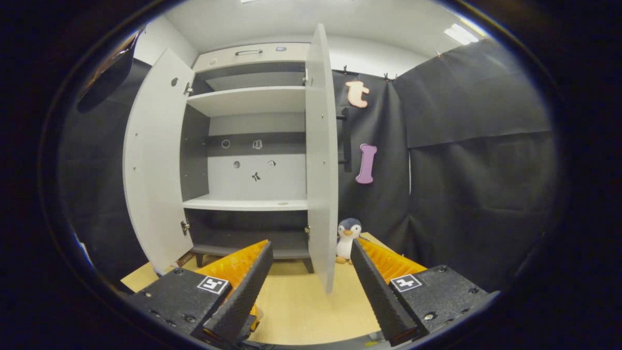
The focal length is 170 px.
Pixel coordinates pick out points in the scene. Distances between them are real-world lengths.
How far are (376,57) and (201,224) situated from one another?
6.396 feet

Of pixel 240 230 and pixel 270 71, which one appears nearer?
pixel 270 71

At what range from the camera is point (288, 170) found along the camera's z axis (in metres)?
0.790

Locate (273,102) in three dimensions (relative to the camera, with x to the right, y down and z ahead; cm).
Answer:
(-15.2, -33.6, 61.3)

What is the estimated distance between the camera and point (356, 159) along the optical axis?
108.6 cm

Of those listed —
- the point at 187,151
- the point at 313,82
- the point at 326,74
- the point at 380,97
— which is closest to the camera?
the point at 326,74

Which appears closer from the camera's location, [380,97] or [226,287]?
[226,287]

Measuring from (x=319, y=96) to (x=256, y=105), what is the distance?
41.4cm

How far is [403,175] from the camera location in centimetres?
110.0

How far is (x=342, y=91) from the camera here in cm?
106.4

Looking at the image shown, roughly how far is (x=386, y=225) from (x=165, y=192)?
4.410 feet

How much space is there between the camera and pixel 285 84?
0.687 meters

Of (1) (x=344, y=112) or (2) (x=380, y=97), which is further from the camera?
(2) (x=380, y=97)

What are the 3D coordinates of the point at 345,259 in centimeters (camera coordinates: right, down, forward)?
(18.0, 49.0, 74.7)

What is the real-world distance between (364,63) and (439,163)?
3.634 ft

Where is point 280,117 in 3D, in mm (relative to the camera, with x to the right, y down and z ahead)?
(-145, -314, 757)

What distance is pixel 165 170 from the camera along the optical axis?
387 mm

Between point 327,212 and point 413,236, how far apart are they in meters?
1.157

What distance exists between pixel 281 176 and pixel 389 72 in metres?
1.388

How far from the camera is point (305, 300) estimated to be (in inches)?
17.10

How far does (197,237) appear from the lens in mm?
558

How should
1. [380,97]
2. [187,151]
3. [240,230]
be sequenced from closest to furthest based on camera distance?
[187,151] → [240,230] → [380,97]

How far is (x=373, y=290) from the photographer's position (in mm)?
75
